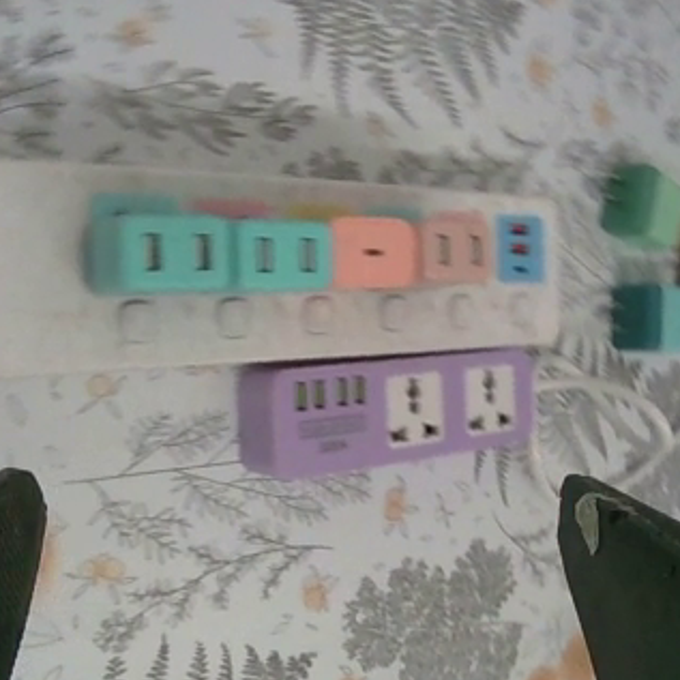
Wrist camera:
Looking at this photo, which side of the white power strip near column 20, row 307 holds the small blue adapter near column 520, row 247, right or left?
Right.
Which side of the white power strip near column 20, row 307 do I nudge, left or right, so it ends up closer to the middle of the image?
Left.
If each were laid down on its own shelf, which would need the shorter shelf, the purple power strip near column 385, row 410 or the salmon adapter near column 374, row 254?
The salmon adapter.
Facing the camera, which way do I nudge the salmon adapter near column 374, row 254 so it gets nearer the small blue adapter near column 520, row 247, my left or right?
Left.
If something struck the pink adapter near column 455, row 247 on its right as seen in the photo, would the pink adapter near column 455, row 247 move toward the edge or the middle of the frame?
The middle.
